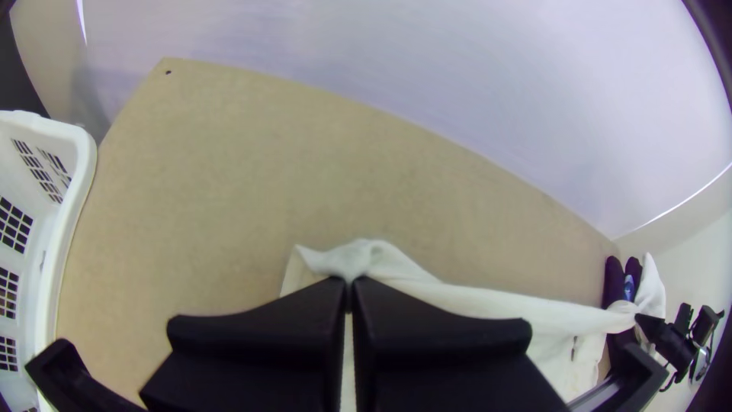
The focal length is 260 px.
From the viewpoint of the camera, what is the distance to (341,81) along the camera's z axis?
38.2 cm

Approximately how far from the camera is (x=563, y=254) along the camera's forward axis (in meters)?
0.324

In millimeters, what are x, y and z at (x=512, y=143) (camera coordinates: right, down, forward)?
(324, -133, 431)

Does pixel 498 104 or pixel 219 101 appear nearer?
pixel 219 101

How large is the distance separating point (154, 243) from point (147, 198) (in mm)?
37

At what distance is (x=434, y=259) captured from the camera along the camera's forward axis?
0.756 feet

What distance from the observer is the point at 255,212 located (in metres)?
0.191

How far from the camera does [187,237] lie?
0.166 m

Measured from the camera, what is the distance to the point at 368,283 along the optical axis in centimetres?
9.2

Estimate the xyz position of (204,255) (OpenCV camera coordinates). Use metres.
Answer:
(-0.102, 0.032, 0.166)

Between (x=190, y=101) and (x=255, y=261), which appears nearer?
(x=255, y=261)

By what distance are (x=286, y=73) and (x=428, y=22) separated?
0.761ft

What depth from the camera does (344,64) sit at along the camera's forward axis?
354 mm

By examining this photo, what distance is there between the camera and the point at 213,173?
190 millimetres

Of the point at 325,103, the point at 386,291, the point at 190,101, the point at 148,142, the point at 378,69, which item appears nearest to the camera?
the point at 386,291

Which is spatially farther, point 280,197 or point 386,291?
point 280,197

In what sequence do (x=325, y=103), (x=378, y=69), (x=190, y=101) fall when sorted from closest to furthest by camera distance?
(x=190, y=101) → (x=325, y=103) → (x=378, y=69)

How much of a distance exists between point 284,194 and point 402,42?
0.274 meters

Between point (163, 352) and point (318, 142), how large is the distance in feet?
0.713

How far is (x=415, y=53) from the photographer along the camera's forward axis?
319mm

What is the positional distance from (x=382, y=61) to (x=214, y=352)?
39.7 cm

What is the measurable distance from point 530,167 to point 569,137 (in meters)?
0.122

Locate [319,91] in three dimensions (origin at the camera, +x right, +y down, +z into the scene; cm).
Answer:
(-3.1, -12.7, 26.1)
